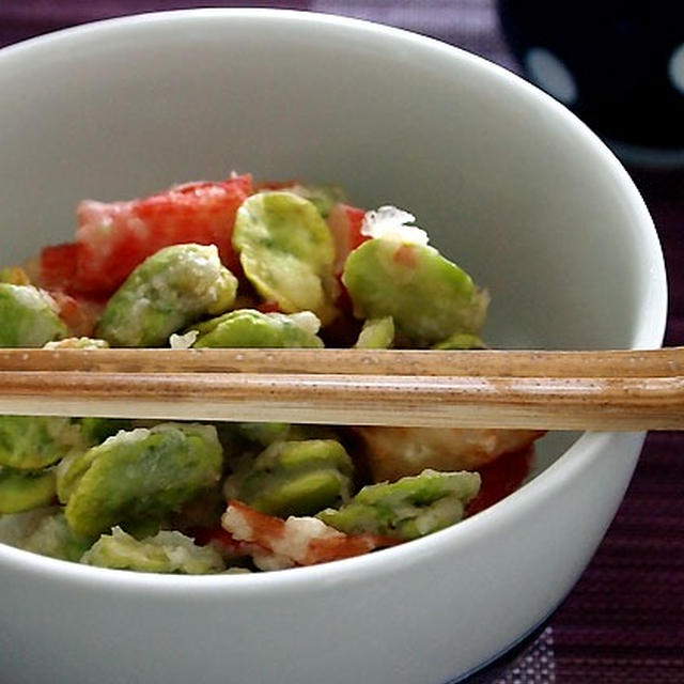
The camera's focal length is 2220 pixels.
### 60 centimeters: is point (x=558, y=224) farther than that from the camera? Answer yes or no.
No.

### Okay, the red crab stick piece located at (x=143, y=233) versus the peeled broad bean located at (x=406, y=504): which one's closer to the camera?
The peeled broad bean.

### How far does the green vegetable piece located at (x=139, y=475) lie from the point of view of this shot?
About 28.6 centimeters.

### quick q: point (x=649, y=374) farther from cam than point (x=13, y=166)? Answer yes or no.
No.

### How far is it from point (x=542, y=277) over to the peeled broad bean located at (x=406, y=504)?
About 6.7 centimeters.

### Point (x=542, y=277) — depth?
About 34.0 centimeters.

